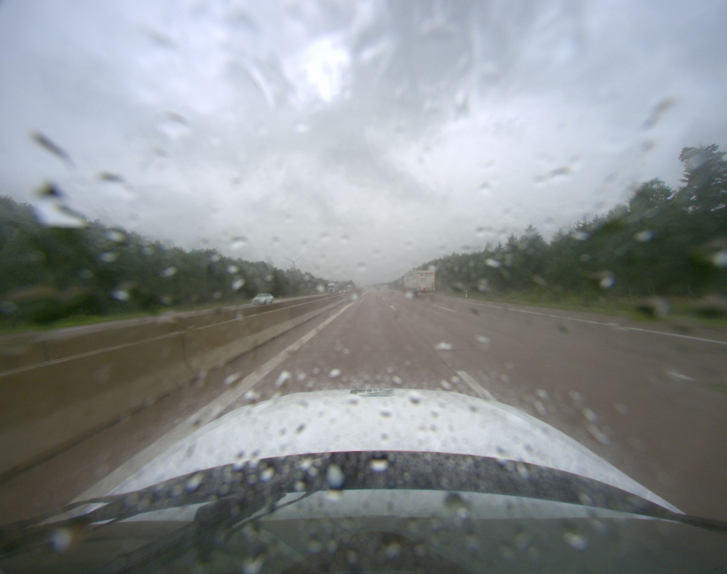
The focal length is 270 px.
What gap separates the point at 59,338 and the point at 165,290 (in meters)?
56.6

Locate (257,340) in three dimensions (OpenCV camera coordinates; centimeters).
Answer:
(-294, 143, 721)

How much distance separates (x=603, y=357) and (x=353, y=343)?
5.54 m

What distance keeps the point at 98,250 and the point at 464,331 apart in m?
57.2

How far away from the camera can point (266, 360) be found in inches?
227

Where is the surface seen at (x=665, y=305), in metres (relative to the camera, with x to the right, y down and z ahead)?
(20.11, 1.35, 18.44)

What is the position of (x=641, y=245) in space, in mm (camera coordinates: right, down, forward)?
(24074, -3462, 23975)

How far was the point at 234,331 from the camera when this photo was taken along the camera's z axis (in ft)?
20.6

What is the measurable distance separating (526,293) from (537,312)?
32.1m

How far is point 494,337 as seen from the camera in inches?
311

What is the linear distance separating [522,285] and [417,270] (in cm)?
2556

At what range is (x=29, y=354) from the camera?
4.33 m

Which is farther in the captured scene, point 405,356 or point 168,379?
point 405,356

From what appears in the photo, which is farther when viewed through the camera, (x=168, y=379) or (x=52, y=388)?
(x=168, y=379)

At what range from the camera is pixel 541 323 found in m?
11.0

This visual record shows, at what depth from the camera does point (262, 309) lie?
13.6 metres

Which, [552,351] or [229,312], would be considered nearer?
[552,351]

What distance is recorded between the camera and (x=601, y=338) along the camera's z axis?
751 centimetres

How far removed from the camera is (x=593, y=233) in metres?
36.3

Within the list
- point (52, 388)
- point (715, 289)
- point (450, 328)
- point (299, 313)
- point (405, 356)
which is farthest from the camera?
point (715, 289)

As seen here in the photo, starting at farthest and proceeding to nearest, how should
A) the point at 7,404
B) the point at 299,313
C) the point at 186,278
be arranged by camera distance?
the point at 186,278 > the point at 299,313 > the point at 7,404

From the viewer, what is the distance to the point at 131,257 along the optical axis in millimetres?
46865

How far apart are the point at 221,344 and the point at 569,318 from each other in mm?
13888
